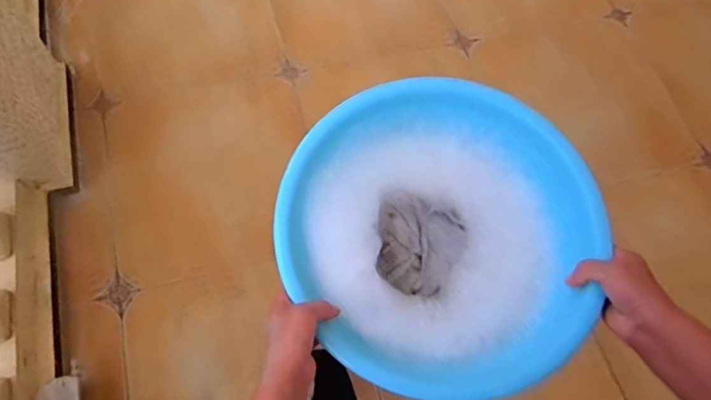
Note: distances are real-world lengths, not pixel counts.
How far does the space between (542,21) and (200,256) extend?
1321 mm

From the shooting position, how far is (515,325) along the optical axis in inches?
23.56

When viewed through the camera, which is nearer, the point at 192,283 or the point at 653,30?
the point at 192,283

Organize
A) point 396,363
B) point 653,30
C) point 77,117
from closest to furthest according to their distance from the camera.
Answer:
1. point 396,363
2. point 77,117
3. point 653,30

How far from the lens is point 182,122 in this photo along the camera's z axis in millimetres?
1395

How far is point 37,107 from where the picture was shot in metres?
1.167

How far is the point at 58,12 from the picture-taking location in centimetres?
151.0

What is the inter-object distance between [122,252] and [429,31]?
1128mm

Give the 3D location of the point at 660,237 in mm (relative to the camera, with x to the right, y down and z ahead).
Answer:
(873, 105, 1570)

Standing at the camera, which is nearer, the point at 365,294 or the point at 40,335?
the point at 365,294

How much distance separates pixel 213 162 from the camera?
1.365 meters

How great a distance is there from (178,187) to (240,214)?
0.184m

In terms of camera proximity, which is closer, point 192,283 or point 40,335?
point 40,335

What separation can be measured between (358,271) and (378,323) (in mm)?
61

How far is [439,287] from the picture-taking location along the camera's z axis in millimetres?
623

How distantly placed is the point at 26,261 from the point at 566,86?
5.378 ft

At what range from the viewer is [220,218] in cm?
134.9

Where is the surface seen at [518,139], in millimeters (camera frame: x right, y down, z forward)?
(194, -74, 631)

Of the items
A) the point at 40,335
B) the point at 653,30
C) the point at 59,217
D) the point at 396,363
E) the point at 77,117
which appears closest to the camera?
the point at 396,363

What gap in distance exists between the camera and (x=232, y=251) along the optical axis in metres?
1.347

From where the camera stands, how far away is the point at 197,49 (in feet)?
4.997

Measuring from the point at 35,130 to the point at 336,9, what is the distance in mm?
996

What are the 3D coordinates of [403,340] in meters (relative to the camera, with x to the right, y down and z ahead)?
(0.050, 0.154, 0.573)
